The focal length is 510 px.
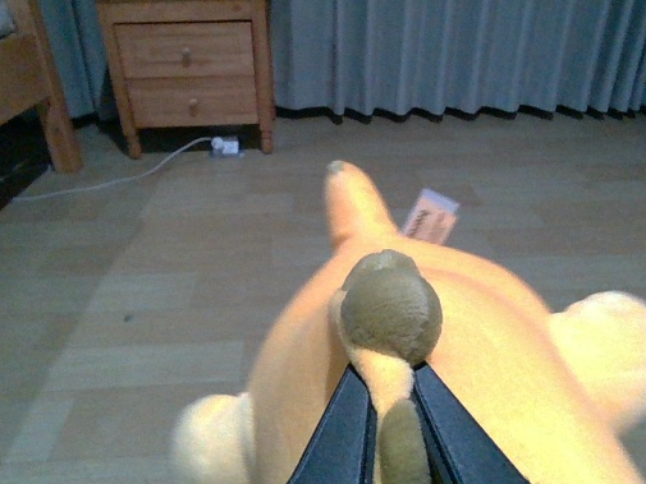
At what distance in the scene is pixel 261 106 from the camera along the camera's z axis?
1593mm

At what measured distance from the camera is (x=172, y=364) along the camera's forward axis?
88.4 cm

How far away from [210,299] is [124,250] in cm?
27.8

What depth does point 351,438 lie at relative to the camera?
74 millimetres

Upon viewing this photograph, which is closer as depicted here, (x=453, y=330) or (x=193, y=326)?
(x=453, y=330)

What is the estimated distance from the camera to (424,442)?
7.9cm

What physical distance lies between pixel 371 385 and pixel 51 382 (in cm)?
90.8

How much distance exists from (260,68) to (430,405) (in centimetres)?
157.5

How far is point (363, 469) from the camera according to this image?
2.72 inches

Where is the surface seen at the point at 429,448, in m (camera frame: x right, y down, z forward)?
(0.016, 0.032, 0.077)

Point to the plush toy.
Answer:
(505,321)

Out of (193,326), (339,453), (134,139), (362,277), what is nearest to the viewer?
(339,453)

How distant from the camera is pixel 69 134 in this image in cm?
152.2

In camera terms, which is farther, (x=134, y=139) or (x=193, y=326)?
(x=134, y=139)

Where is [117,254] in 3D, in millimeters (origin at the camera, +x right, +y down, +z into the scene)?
(-460, 29, 1151)

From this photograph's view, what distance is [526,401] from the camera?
0.326 ft

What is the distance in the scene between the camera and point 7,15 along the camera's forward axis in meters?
1.405

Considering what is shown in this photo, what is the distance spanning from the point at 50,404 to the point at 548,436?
2.900ft
